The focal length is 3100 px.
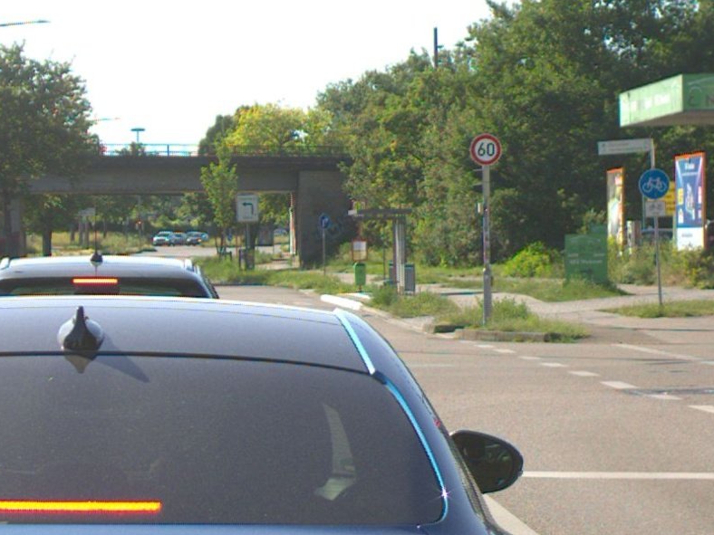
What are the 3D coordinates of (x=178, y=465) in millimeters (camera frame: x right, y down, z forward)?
(-295, 325, 5110)

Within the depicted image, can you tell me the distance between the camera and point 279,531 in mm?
4756

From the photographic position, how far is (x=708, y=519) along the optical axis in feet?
59.5

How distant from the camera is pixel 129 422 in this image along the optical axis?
5.27 m

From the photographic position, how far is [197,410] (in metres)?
5.21

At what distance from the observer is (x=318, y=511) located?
5058 mm

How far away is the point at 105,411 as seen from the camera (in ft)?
17.2

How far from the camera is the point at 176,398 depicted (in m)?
5.13

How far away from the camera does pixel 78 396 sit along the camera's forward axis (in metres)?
4.64

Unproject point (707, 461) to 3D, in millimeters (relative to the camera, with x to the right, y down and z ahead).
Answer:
(2540, 1396, 22665)

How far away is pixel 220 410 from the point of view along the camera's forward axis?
5.24m

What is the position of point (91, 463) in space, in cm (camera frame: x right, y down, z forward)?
(-41, 30, 481)
